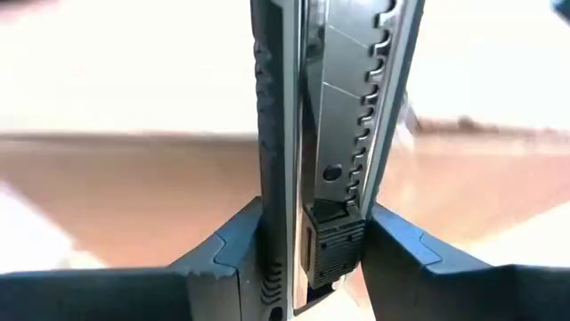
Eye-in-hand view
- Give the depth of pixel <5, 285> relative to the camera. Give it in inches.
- 1.4 inches
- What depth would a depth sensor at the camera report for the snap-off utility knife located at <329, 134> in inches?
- 2.6 inches
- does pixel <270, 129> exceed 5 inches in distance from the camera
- no
